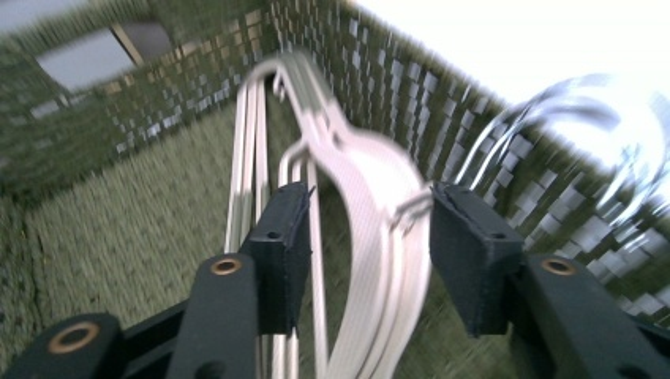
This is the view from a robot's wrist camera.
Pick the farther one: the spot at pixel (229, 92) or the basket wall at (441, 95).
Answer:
The spot at pixel (229, 92).
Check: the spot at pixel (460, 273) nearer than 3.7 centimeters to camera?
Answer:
No.
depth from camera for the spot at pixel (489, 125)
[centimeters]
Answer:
Roughly 14.7 centimeters.
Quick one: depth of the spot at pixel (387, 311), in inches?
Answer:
Roughly 5.2 inches.
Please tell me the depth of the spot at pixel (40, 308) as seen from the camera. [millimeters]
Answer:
Roughly 229 millimeters.
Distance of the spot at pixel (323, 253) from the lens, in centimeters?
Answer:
Roughly 23.4 centimeters.
